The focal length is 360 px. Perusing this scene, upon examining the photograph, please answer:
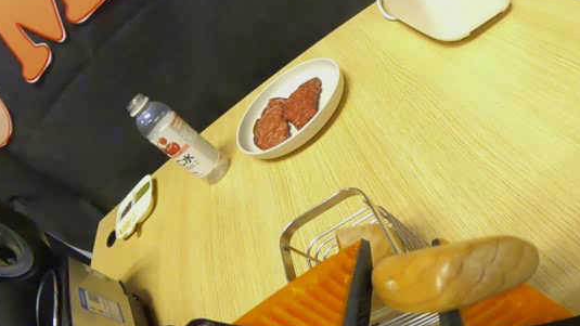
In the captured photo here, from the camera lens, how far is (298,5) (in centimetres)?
64.9

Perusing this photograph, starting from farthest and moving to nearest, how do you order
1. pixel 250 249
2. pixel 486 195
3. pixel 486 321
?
pixel 250 249 > pixel 486 195 > pixel 486 321

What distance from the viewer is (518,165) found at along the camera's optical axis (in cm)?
23.3

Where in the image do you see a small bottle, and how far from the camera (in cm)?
(175, 135), 50.7 cm

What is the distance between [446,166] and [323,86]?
27.8 centimetres

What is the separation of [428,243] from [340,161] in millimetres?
164

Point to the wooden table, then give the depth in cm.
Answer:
[566,126], 21.5 cm

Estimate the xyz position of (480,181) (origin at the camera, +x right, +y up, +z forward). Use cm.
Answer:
(15.1, -2.3, 25.3)

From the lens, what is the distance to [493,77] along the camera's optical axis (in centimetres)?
30.1

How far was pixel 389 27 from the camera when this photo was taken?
0.511 meters

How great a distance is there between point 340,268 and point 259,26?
653 mm

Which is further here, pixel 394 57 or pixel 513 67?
pixel 394 57

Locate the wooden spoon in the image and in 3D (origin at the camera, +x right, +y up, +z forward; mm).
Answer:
[456,273], at (46, -40, 91)

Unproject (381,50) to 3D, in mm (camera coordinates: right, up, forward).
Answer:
(133, 191, 483)

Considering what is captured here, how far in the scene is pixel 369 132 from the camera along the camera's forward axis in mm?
389

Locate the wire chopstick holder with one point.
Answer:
[332, 240]

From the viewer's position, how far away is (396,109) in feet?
1.244

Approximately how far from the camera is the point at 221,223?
484 millimetres

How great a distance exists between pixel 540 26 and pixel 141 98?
54.8cm

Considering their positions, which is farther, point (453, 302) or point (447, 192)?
point (447, 192)

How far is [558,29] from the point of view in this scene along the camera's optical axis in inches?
10.37
